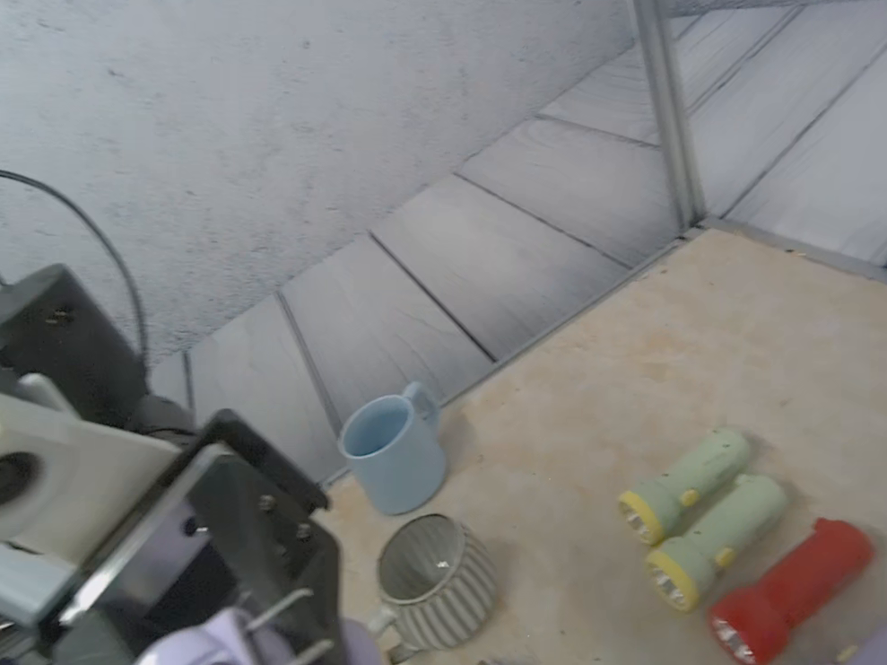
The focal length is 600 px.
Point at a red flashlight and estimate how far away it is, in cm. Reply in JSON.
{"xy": [753, 619], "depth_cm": 40.2}
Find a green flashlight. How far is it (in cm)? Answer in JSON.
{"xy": [693, 555], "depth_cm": 44.7}
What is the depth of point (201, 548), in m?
0.226
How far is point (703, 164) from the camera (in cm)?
81.4
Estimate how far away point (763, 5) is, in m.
0.637
